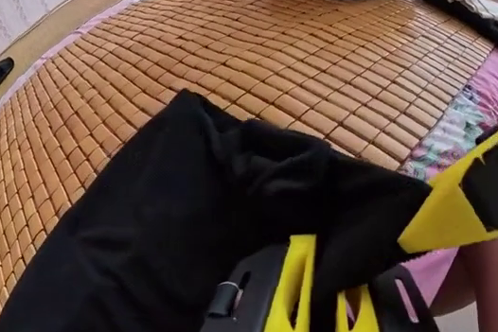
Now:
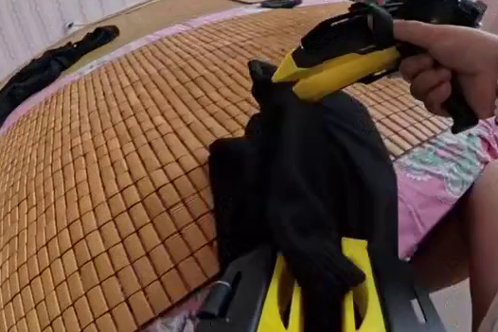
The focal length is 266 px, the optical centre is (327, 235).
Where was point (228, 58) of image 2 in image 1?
[107, 73]
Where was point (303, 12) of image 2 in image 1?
out of view
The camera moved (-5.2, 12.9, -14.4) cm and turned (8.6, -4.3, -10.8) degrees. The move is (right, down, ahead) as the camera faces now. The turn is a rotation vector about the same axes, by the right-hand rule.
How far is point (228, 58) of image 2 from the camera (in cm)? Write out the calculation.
In image 1: (107, 73)
Lens distortion: too large to triangulate
Estimated depth ≈ 48.7 cm
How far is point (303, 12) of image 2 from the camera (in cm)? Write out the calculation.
In image 1: out of view, so can't triangulate
Estimated depth ≈ 70.4 cm
